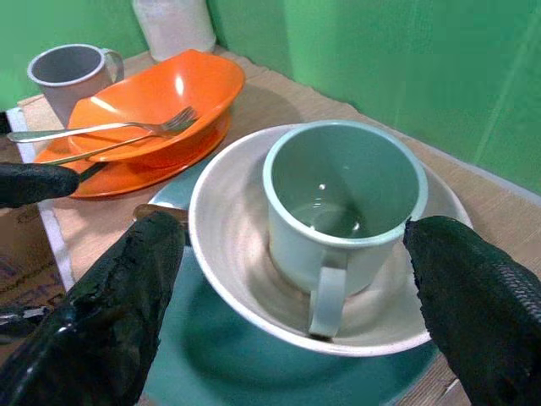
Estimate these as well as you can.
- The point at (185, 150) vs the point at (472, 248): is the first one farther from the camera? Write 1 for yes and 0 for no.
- 1
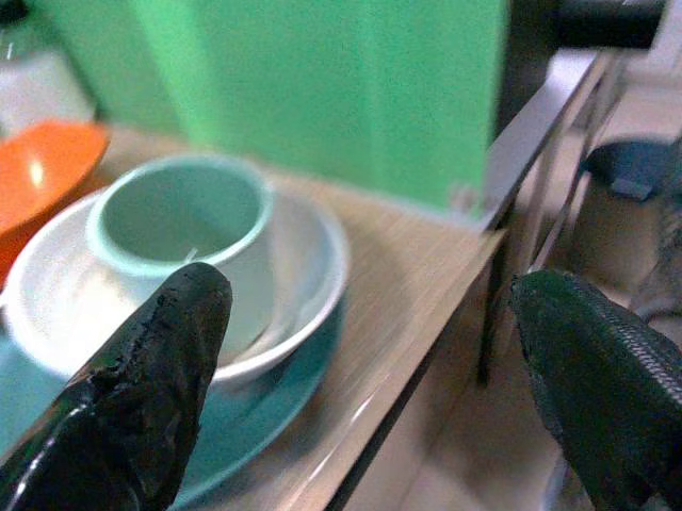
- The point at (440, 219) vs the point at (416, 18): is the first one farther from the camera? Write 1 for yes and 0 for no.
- 1
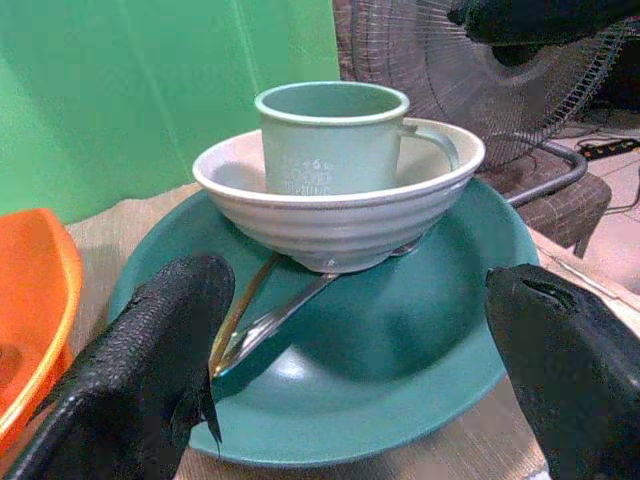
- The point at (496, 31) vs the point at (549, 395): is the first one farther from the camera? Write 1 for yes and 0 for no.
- 1
